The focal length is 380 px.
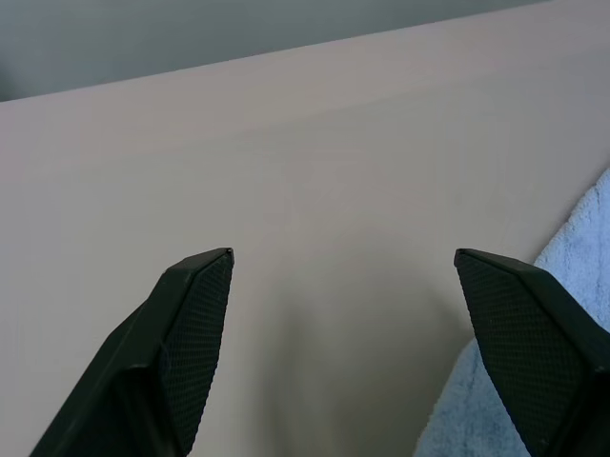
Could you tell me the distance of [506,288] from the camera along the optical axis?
0.258ft

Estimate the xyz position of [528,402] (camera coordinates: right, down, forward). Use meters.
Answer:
(0.043, 0.033, 0.071)

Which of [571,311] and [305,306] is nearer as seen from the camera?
[571,311]

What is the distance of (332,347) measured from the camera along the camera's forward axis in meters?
0.157

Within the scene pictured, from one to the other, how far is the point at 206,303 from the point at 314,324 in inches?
3.62

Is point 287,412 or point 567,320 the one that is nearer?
point 567,320

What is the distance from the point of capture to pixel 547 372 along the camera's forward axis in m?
0.066

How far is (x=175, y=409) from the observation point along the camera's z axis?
0.064 m

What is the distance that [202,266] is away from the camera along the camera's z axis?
0.269 feet

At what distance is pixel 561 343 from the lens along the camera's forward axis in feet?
0.205

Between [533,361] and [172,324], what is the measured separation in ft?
0.216

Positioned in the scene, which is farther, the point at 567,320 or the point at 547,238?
the point at 547,238

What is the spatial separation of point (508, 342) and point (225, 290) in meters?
0.065

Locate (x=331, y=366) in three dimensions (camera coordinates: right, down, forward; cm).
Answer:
(1.0, 5.5, 15.2)

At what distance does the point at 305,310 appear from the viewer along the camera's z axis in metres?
0.168

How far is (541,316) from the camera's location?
2.65 inches

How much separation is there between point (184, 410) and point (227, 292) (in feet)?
0.113

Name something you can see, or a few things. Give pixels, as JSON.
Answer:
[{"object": "towel", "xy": [572, 258]}]
